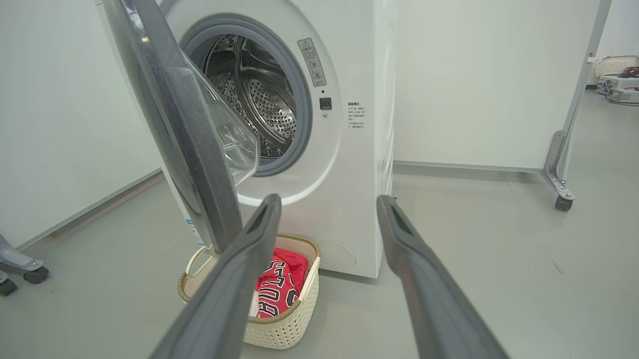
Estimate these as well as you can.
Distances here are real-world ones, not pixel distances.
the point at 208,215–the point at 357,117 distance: 0.305 m
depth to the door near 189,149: 0.231 m
